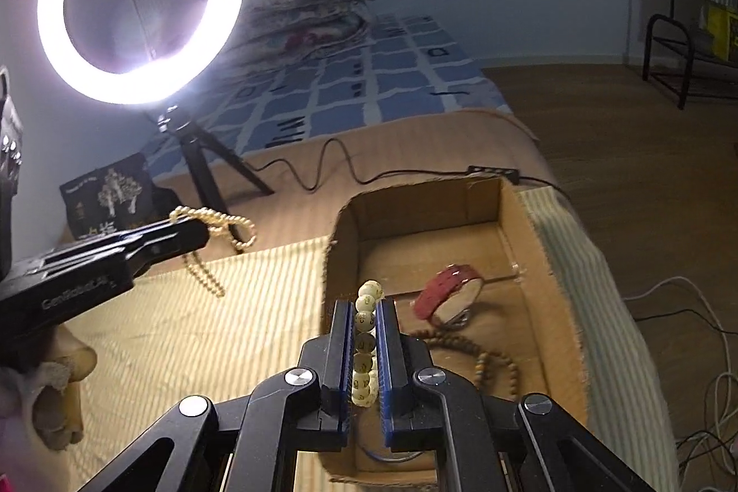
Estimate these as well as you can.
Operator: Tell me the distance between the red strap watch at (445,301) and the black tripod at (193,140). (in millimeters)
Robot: 342 millimeters
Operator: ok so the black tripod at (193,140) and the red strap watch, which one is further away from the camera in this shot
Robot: the black tripod
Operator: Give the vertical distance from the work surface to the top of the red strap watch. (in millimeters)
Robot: 62 millimeters
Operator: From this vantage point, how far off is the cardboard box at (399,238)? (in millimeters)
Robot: 367 millimeters
